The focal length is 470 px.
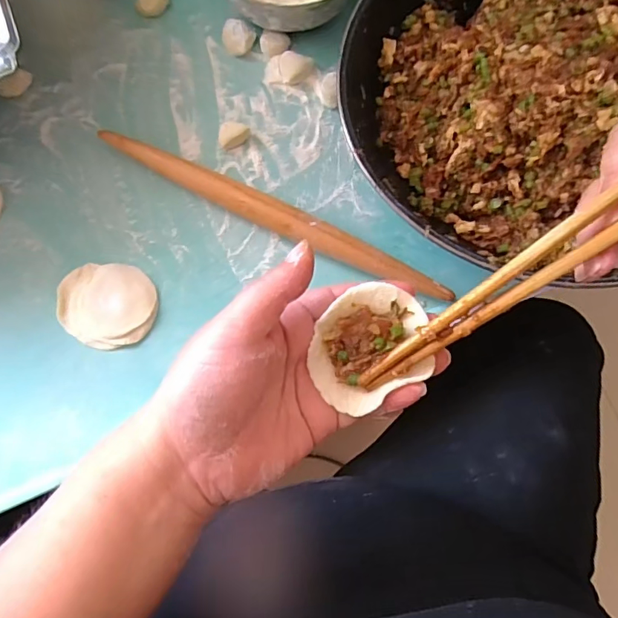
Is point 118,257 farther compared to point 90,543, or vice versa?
point 118,257

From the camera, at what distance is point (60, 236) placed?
1.329 ft

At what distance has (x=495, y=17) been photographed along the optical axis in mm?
382

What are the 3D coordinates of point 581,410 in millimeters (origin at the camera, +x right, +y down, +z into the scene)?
(252, 94, 437)

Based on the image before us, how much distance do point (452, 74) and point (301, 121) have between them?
134 mm

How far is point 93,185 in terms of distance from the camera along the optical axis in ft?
1.366

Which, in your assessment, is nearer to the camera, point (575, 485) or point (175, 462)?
point (175, 462)

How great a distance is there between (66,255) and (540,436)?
0.431 meters

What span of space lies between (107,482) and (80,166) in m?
0.324

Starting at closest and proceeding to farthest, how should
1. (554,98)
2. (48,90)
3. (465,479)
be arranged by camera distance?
1. (554,98)
2. (465,479)
3. (48,90)

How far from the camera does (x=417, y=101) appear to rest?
1.290 ft

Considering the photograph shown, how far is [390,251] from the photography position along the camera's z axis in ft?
1.342

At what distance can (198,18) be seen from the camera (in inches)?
18.12

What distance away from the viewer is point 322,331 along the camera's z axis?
0.231 m

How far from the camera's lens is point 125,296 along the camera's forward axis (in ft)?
1.258

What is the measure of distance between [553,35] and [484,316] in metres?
0.275

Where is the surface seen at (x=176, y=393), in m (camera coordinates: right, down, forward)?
(-0.053, 0.034, 0.191)

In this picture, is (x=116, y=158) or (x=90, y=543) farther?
(x=116, y=158)

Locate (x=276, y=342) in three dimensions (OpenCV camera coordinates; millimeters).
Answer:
(-14, 15, 212)

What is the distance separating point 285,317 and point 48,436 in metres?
0.267

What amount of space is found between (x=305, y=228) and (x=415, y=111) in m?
0.133

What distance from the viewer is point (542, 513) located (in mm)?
369

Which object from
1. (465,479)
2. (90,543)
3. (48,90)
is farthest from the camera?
(48,90)
